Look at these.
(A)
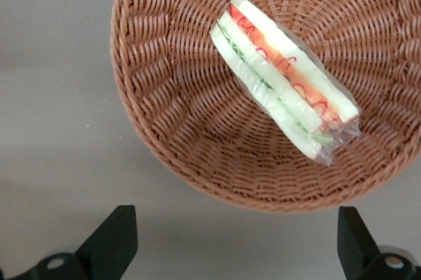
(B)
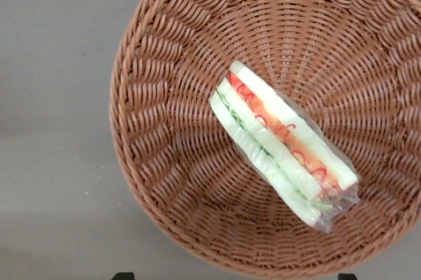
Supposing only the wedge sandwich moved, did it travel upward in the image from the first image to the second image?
no
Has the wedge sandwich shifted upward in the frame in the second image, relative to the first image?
no
